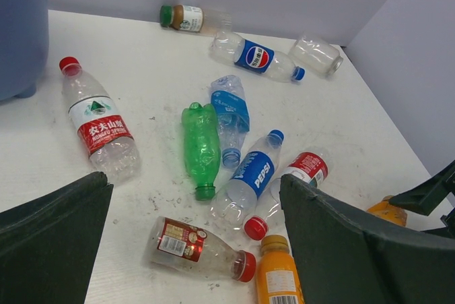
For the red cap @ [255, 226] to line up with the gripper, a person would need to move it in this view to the left.
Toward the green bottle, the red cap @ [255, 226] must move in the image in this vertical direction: up.
